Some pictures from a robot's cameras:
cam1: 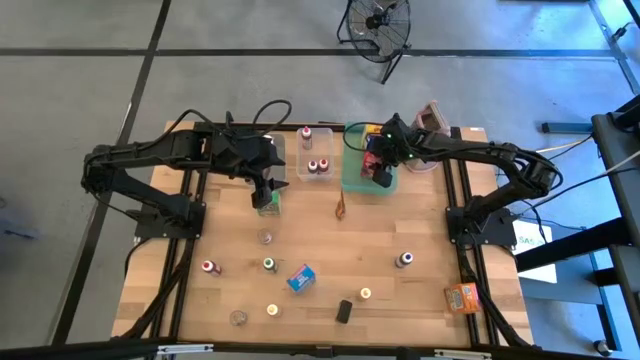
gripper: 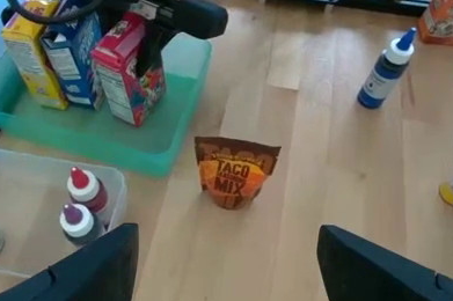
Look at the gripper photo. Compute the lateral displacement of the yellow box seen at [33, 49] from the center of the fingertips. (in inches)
7.4 in to the left
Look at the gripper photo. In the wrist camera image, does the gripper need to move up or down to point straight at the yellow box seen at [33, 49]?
up
